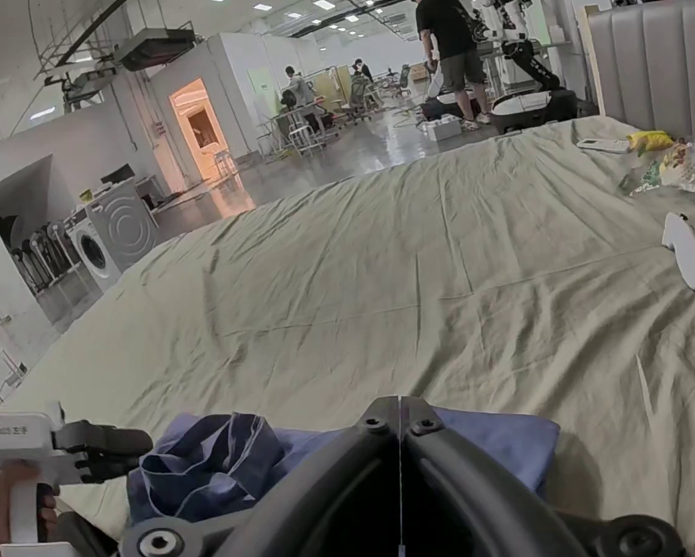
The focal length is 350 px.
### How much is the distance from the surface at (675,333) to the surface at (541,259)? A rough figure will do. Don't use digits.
twenty-two centimetres

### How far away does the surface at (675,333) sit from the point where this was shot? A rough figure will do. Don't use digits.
twenty-five centimetres

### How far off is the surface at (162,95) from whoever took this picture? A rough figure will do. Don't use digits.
six hundred fifty-four centimetres

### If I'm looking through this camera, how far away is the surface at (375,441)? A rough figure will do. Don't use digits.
nine centimetres

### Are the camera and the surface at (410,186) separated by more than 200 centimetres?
no

